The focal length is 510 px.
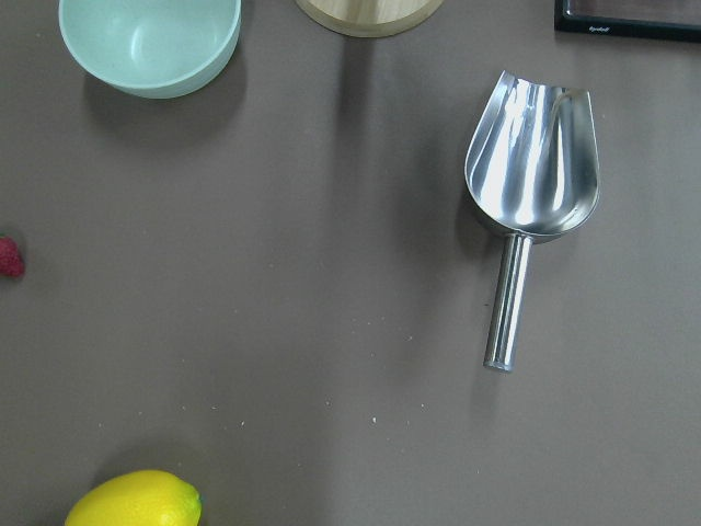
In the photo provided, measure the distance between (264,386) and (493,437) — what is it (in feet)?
0.57

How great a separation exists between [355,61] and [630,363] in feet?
1.05

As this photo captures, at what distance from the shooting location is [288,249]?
1.299 ft

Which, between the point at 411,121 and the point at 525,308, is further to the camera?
the point at 411,121

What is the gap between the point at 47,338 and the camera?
15.24 inches

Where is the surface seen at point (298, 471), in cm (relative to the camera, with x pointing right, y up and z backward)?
(-3.9, -15.3, -36.9)

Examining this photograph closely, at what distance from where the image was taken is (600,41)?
16.60 inches

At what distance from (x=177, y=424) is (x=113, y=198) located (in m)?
0.18

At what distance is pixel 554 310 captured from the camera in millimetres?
386

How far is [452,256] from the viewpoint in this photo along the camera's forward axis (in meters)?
0.39

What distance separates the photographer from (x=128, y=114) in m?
0.42

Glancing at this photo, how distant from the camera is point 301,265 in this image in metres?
0.39

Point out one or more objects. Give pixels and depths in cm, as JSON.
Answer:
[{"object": "metal scoop", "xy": [530, 166], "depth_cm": 38.2}]

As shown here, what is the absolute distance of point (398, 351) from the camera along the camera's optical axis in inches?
15.05

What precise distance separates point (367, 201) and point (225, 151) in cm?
12.2

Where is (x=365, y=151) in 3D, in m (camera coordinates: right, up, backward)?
(0.011, 0.088, -0.408)

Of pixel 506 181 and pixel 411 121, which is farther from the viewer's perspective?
pixel 411 121

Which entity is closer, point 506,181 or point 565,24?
point 506,181
